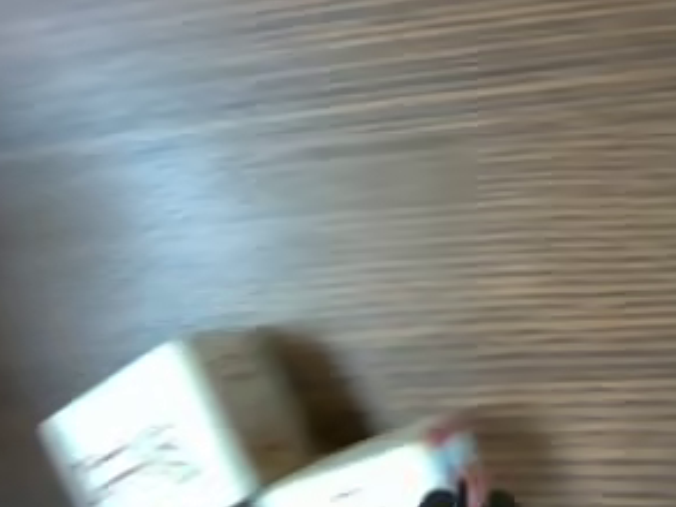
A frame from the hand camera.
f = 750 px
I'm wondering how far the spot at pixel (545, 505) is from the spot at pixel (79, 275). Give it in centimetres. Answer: 11.2 centimetres
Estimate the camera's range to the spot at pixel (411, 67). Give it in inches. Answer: 6.0 inches
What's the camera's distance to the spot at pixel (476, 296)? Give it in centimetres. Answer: 14.6 centimetres
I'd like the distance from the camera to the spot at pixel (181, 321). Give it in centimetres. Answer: 16.8 centimetres
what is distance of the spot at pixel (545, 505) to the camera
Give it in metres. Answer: 0.140 metres
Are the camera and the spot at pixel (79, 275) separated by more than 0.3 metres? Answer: No
